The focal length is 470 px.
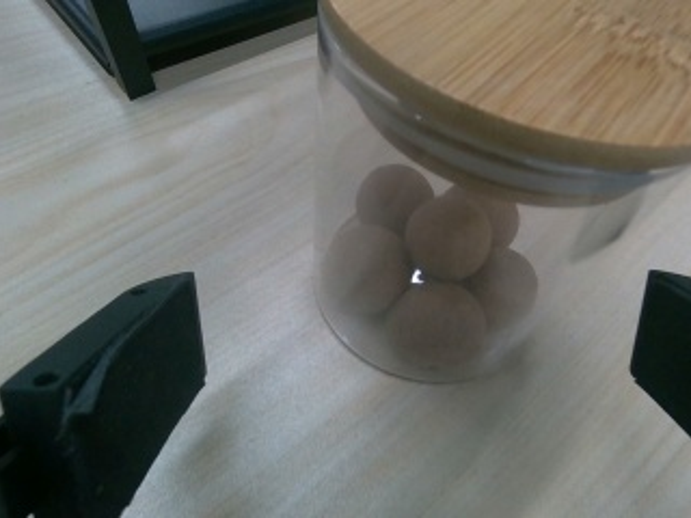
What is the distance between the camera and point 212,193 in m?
0.183

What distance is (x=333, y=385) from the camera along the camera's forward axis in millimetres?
146

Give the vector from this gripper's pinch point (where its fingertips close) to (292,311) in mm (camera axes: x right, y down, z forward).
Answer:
(-34, 10, 46)

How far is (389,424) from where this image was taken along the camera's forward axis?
14.0 cm

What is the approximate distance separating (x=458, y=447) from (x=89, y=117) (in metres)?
0.193

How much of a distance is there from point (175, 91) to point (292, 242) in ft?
0.320

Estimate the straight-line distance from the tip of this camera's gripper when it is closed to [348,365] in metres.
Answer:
0.048

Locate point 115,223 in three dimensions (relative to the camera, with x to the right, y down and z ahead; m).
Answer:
(-0.083, -0.013, 0.174)

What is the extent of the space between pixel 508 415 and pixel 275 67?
0.606ft

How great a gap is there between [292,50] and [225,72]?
3.6cm

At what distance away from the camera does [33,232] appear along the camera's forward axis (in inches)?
6.67

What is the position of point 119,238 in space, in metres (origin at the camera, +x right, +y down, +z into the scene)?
(-0.080, -0.007, 0.170)

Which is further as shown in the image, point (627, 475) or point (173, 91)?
point (173, 91)

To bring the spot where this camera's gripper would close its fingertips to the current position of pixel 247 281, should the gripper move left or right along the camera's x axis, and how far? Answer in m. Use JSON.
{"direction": "left", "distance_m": 0.050}

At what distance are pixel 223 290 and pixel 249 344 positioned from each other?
22 mm

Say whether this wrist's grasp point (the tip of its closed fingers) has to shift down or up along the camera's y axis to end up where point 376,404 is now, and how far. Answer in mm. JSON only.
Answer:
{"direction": "down", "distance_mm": 37}

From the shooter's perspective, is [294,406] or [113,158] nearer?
[294,406]

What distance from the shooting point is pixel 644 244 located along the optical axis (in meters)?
0.185

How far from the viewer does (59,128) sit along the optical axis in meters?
0.197

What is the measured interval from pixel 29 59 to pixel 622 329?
0.910 feet

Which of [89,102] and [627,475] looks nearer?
[627,475]

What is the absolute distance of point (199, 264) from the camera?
0.550ft

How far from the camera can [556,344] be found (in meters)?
0.159

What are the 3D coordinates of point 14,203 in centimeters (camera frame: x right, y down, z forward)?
(-12.0, -2.0, 17.6)

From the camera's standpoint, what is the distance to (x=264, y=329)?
0.507 ft
